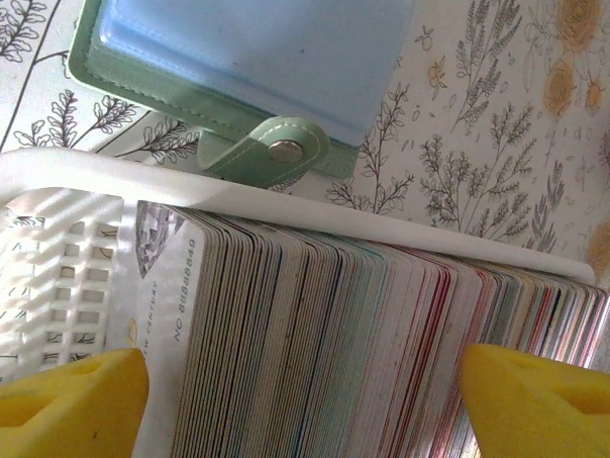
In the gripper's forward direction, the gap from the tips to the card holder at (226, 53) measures 6.2 cm.
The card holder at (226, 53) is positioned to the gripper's left.
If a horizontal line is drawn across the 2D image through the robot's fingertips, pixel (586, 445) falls below it.
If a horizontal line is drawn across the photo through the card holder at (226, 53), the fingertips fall below it.
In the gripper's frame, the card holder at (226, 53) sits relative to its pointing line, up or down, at 6.6 cm up.
